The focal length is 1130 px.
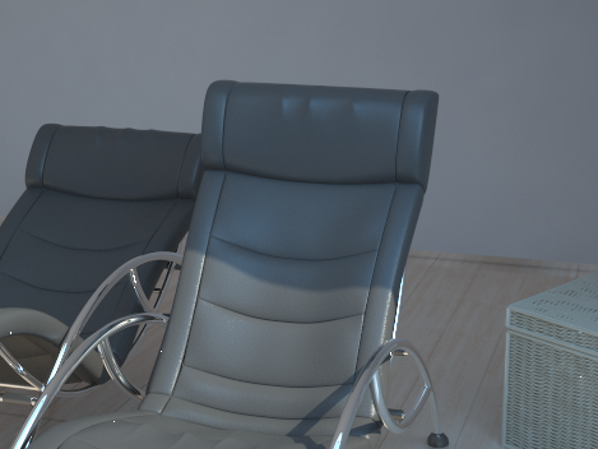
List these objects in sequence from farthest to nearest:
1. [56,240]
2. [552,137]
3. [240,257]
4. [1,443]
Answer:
[552,137] → [56,240] → [1,443] → [240,257]

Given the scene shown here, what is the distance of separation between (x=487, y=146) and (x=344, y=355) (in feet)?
9.08

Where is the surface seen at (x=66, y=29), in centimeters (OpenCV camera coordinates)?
(-128, -108, 636)

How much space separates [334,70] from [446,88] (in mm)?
608

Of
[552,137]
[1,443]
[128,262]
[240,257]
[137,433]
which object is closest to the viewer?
[137,433]

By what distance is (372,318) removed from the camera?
10.7ft

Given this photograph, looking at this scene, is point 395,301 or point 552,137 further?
point 552,137

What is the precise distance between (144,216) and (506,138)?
7.32 feet

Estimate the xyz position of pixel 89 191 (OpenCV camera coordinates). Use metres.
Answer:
(-0.80, -0.13, 4.43)

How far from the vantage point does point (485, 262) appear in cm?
594

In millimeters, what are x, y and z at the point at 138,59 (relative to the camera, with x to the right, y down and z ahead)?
(-879, -910, 6276)

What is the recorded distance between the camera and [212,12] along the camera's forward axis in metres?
6.07

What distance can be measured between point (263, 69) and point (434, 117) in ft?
8.84

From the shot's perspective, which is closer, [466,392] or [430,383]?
[430,383]

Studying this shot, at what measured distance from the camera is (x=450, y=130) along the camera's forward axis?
5822 millimetres

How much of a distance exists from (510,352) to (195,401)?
3.65 ft

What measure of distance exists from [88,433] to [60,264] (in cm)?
144

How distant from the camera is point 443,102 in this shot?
5797 mm

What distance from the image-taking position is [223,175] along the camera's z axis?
3628 millimetres

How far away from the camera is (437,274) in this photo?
5752 millimetres

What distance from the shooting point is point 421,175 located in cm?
342

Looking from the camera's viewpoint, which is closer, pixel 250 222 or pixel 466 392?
pixel 250 222

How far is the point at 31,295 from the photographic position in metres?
4.11
